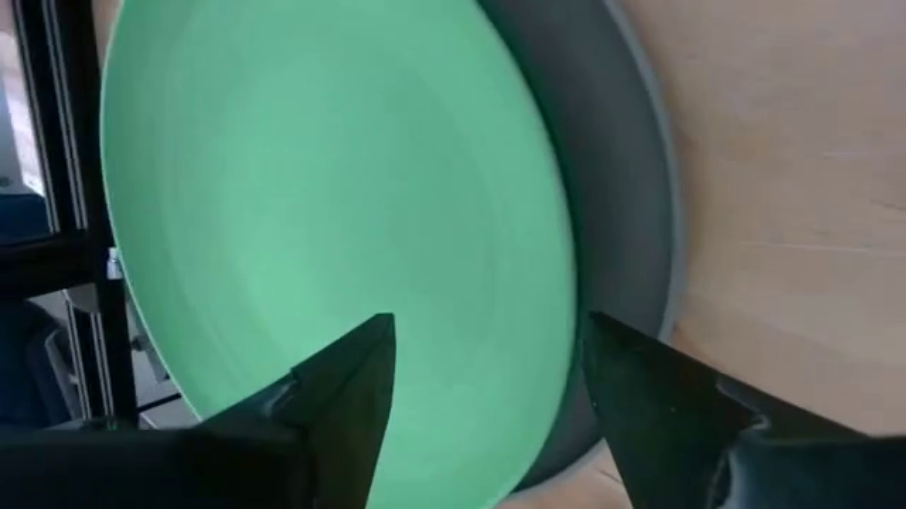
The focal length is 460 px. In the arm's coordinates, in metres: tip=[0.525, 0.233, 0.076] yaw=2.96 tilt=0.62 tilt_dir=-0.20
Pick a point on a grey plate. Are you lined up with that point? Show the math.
Grey plate: at (646, 242)
Where the gripper would land, going straight down: (583, 256)
Offset right in the image ≈ 0.019 m
Offset up in the image ≈ 0.008 m
Image right, in the arm's axes = (cos(yaw), sin(yaw)) = (cos(2.96), sin(2.96)) = (-0.984, 0.181)
Image up, in the arm's axes = (-sin(yaw), cos(yaw)) = (-0.181, -0.984)
Move = offset right * image right + offset up * image up = 0.019 * (-0.984, 0.181) + 0.008 * (-0.181, -0.984) = (-0.020, -0.004) m
Target = tip + move = (0.525, 0.233) + (-0.020, -0.004) = (0.505, 0.229) m
Distance to move = sqrt((-0.020)^2 + (-0.004)^2) = 0.02040 m
Lined up (within 0.02 m)? 0.02040 >= 0.02, so no
